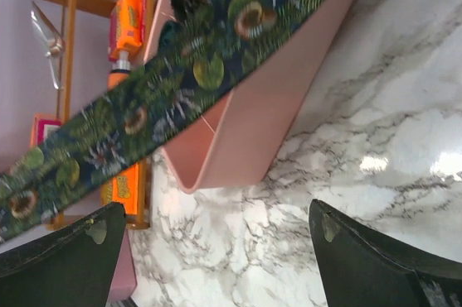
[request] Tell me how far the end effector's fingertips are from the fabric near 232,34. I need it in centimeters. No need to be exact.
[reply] The gap is 10 centimetres.
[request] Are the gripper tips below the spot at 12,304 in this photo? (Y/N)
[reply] N.
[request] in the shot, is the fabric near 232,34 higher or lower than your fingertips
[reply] The fabric near 232,34 is higher in the shot.
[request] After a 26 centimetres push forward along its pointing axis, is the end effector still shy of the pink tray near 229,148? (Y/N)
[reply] N
